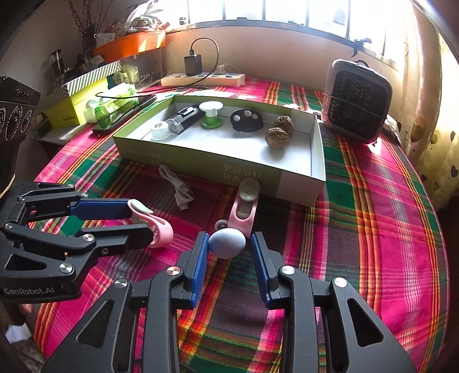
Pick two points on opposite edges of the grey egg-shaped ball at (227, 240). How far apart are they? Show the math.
Actual span ≈ 2.1 cm
Opposite edges: (227, 227), (227, 259)
Span in the image = 259 - 227 = 32 px
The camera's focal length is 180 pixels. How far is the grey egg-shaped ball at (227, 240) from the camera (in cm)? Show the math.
Distance from the camera = focal length · actual span / span in the image = 180 · 2.1 / 32 = 11.8 cm
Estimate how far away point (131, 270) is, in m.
0.115
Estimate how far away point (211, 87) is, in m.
0.400
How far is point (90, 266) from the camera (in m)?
0.066
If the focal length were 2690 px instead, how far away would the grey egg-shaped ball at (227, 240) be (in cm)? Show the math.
Distance from the camera = focal length · actual span / span in the image = 2690 · 2.1 / 32 = 176.5 cm
